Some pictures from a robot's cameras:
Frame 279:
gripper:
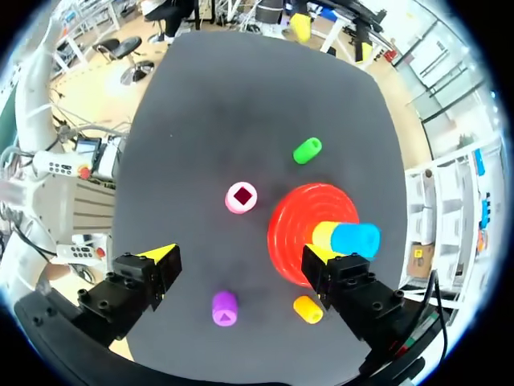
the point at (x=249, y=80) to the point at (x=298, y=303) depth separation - 2.8 in
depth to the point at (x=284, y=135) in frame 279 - 11.0 in
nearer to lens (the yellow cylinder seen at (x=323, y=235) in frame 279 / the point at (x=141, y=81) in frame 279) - The yellow cylinder seen at (x=323, y=235) in frame 279
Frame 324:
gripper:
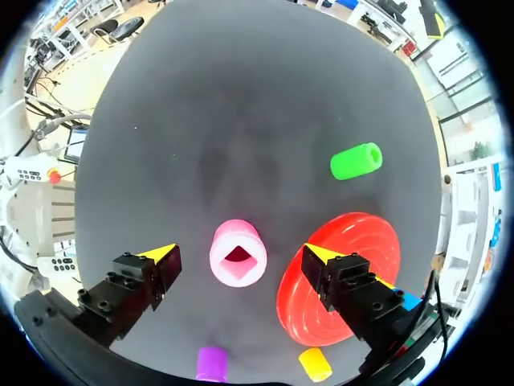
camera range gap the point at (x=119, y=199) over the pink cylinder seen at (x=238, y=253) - 1.7 in
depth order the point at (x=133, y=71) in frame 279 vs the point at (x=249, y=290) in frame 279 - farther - The point at (x=133, y=71) in frame 279
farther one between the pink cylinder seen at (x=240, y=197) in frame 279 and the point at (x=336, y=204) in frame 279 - The point at (x=336, y=204) in frame 279
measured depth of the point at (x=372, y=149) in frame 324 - 4.2 in
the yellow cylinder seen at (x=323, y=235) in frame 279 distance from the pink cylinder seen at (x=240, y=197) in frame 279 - 4.9 in
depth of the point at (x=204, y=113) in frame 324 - 5.9 in
